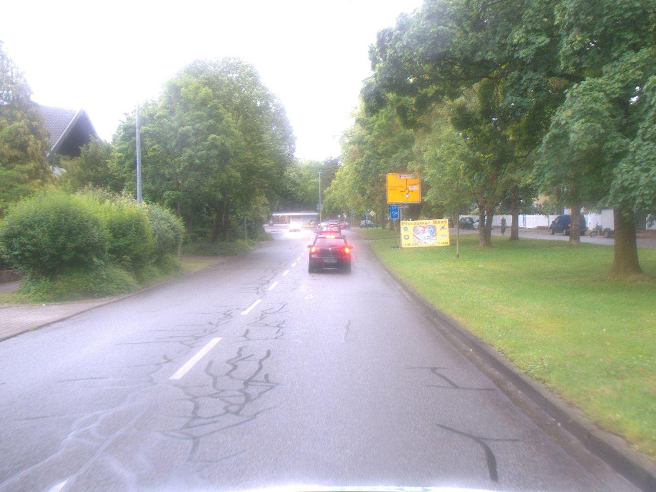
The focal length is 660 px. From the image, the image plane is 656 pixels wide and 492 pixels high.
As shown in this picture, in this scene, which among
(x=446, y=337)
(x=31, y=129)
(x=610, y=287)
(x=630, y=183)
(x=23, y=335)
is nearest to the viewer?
(x=446, y=337)

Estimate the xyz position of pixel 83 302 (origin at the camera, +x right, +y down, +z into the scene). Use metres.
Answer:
(-6.15, 1.36, 16.81)

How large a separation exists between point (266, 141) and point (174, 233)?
14.1 meters

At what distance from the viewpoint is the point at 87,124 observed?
203ft

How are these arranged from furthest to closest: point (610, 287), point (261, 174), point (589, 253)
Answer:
1. point (261, 174)
2. point (589, 253)
3. point (610, 287)

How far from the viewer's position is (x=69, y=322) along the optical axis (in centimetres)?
1294

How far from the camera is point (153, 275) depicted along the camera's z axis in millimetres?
23533

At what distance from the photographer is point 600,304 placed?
39.4 feet

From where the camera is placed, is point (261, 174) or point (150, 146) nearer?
point (150, 146)

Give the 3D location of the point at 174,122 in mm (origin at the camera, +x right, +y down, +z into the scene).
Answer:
(-7413, -5679, 32126)

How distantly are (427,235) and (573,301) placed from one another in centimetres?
3345

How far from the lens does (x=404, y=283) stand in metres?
20.6

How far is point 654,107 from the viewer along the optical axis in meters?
13.3

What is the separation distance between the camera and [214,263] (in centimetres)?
3484

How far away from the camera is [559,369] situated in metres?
6.62

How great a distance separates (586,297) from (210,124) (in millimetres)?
22894

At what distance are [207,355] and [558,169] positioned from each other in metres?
12.0

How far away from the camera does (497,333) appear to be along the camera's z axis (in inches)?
367

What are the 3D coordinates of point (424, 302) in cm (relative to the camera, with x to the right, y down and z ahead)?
(219, 123, 1506)

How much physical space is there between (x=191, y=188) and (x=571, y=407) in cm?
3490

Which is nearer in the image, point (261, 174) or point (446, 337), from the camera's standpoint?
point (446, 337)

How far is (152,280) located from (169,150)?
1192 cm

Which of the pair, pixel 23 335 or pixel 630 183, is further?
pixel 630 183
